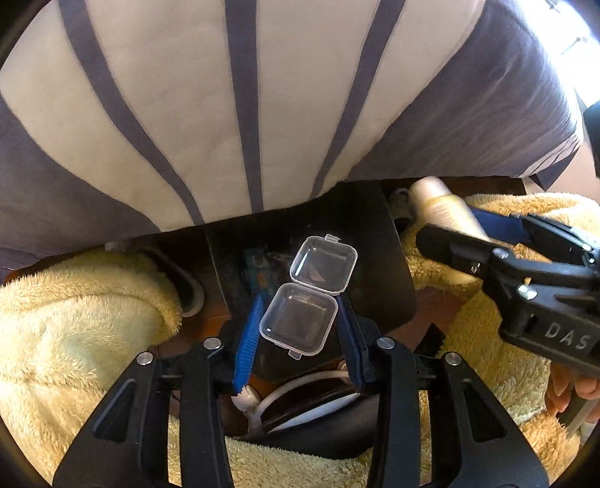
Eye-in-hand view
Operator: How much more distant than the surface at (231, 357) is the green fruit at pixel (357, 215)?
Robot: This image doesn't seem to have a green fruit in it.
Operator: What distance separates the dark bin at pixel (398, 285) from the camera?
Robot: Estimated at 230 millimetres.
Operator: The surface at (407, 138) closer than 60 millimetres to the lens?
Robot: no
